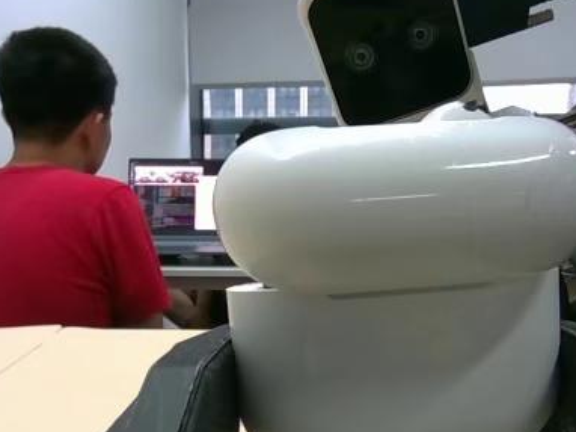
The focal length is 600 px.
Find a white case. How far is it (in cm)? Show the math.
Pixel: (392, 311)
Edge pixels: (227, 307), (557, 288)
Apparent size = sqrt((557 - 227)**2 + (307 - 288)**2) = 331 px
True size ~ 4.9 cm
Depth = focal length * true size / apparent size = 600 * 4.9 / 331 = 8.9 cm
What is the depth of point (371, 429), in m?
0.088
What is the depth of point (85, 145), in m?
0.949
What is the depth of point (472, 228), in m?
0.076
